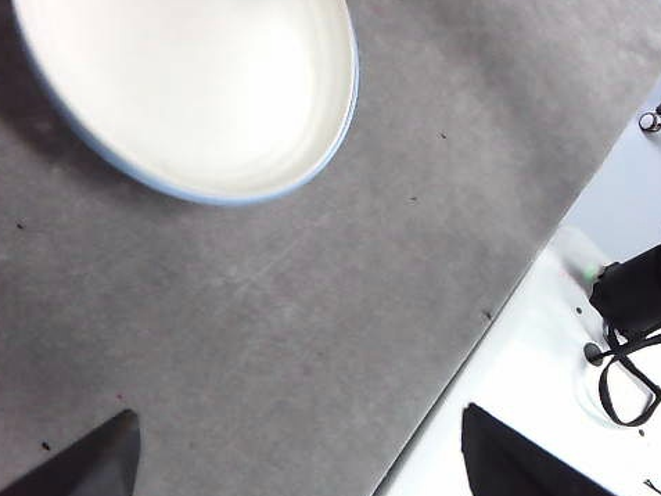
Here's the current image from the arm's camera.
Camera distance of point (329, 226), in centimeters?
44.7 cm.

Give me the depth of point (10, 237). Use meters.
0.339 m.

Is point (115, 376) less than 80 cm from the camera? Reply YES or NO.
YES.

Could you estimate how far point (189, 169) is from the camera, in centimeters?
40.0 cm.

